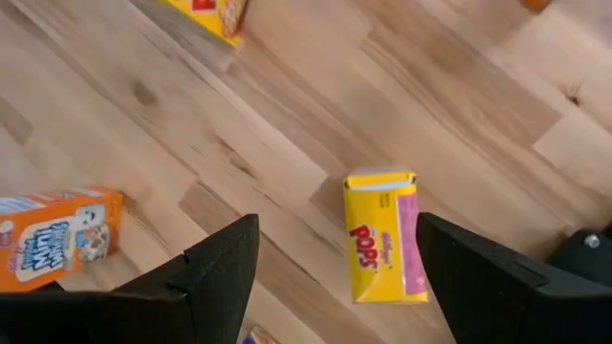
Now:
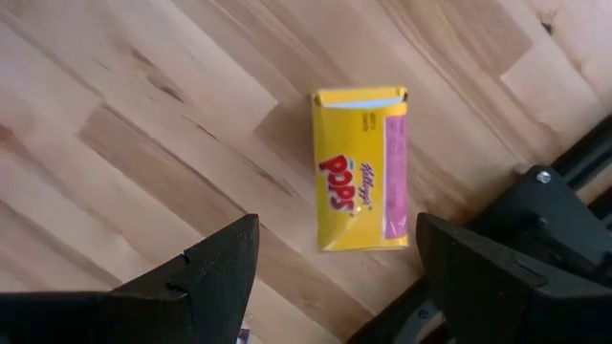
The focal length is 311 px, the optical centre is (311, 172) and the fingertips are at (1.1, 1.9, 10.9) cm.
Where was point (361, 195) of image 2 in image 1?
[382, 257]
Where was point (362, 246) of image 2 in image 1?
[388, 299]
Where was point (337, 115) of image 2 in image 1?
[360, 195]
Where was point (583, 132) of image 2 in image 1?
out of view
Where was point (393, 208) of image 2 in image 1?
[411, 268]
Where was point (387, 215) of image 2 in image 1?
[406, 273]
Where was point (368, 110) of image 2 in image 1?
[384, 191]
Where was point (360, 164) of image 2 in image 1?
[379, 232]
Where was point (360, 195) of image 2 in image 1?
[381, 256]
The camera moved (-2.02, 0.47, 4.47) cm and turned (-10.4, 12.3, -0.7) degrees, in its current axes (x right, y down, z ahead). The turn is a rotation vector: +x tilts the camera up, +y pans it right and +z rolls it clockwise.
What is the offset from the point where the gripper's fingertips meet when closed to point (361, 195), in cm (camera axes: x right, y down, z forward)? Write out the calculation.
Same point in image 1: (382, 257)
Lens distortion: small
With the camera's turn undone = (382, 257) rotated by (10.4, -12.3, 0.7) degrees = (312, 197)
Shift in x = 312 - 361 = -49 px
Pixels from centre = 312 - 311 = 1 px
Depth = (focal length · move right - pixels from centre · move ahead) / shift = (311 · (-2.02) - 1 · 4.47) / (-49) = (-628.22 - 4.47) / (-49) = -632.69 / (-49) = 12.9 cm
Right of the camera = (x - centre x) · depth / focal length = (361 - 311) · 12.9 / 311 = 2.1 cm
Down from the camera = (y - centre y) · depth / focal length = (195 - 172) · 12.9 / 311 = 1.0 cm
Offset = (right, down, depth) - fingertips = (2.1, 1.0, 12.9) - (1.1, 1.9, 10.9) = (1.0, -0.9, 2.0) cm
Is that point where the fingertips would close? no
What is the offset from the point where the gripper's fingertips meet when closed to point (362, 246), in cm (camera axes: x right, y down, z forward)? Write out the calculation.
Same point in image 1: (388, 299)
Lens distortion: small
With the camera's turn undone = (388, 299) rotated by (10.4, -12.3, 0.7) degrees = (316, 235)
Shift in x = 316 - 362 = -46 px
Pixels from centre = 316 - 311 = 5 px
Depth = (focal length · move right - pixels from centre · move ahead) / shift = (311 · (-2.02) - 5 · 4.47) / (-46) = (-628.22 - 22.35) / (-46) = -650.57 / (-46) = 14.1 cm
Right of the camera = (x - centre x) · depth / focal length = (362 - 311) · 14.1 / 311 = 2.3 cm
Down from the camera = (y - centre y) · depth / focal length = (246 - 172) · 14.1 / 311 = 3.4 cm
Offset = (right, down, depth) - fingertips = (2.3, 3.4, 14.1) - (1.1, 1.9, 10.9) = (1.2, 1.5, 3.2) cm
Is that point where the fingertips would close? no
